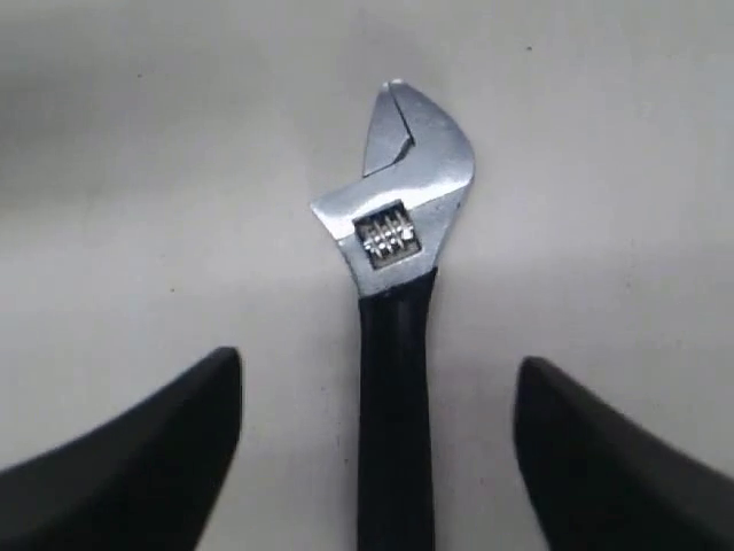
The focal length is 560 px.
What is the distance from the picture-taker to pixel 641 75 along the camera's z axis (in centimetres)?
17.0

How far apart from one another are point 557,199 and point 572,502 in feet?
0.324

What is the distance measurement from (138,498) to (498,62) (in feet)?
0.502

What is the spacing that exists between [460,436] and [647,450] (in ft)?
0.304

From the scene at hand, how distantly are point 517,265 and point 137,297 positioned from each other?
120 millimetres

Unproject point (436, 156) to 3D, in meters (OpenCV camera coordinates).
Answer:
(0.021, -0.030, 0.172)

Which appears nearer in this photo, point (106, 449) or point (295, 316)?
point (106, 449)

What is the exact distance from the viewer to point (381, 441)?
0.543ft

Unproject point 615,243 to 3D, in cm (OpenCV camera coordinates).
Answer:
(7.3, -0.3, 16.8)

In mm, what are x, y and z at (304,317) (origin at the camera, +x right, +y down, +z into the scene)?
(-19, 20, 177)

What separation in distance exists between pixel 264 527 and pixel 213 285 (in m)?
0.076

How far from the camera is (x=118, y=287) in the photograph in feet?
0.603

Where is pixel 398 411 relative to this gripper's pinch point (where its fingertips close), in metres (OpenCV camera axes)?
(0.008, 0.012, 0.045)

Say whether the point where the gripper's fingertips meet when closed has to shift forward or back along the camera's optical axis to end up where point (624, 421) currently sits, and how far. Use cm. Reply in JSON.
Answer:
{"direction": "back", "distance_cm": 2.9}

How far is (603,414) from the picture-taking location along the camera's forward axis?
9.2 cm

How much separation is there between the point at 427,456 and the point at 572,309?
2.38 inches

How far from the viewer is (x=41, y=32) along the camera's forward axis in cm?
19.3

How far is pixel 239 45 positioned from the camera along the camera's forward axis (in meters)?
0.185

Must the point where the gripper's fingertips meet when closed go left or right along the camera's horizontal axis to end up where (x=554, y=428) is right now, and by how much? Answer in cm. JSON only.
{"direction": "right", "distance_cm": 3.2}

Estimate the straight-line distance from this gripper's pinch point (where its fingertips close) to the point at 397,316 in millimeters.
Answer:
51

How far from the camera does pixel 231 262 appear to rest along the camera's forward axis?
18.0 centimetres

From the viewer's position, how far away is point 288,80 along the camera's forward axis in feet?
0.598

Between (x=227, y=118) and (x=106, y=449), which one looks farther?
(x=227, y=118)

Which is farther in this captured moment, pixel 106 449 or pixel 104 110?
pixel 104 110

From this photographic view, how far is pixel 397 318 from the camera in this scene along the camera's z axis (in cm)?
16.8
